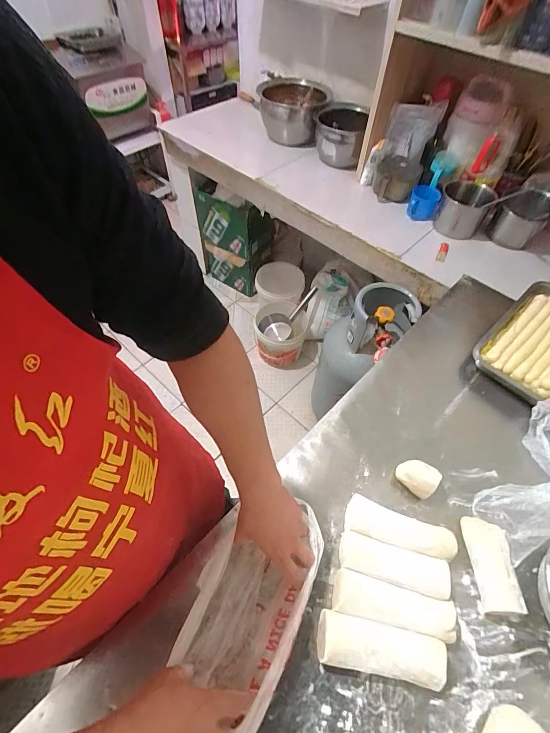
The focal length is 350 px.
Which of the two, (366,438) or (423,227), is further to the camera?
(423,227)

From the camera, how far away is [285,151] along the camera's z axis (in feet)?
4.727

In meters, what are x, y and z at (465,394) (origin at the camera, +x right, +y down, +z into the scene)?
(0.404, 0.059, 0.734)

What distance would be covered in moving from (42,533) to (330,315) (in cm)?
150.0

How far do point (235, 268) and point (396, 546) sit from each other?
63.07 inches

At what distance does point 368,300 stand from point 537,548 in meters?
0.776

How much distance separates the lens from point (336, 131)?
1.194m

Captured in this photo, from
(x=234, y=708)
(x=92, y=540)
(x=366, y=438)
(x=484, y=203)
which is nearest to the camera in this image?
(x=92, y=540)

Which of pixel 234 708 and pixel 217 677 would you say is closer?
pixel 234 708

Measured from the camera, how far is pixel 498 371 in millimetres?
726

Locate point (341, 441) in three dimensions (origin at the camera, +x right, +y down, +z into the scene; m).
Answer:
(0.125, 0.142, 0.653)

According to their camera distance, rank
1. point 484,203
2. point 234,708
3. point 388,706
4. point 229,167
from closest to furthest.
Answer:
point 234,708
point 388,706
point 484,203
point 229,167

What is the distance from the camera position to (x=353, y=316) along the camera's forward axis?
1.097 meters

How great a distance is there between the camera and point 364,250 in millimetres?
1114

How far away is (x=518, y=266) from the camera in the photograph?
1.130 metres

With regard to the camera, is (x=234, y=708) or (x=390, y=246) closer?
(x=234, y=708)

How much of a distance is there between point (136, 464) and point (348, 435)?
16.40 inches

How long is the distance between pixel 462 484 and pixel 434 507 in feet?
0.238

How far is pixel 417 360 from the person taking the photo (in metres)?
0.786

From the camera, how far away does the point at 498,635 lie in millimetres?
494

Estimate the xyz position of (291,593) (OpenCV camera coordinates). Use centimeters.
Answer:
(2.4, 33.4, 50.8)

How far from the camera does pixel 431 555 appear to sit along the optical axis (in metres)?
0.519

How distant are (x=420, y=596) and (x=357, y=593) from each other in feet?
0.289
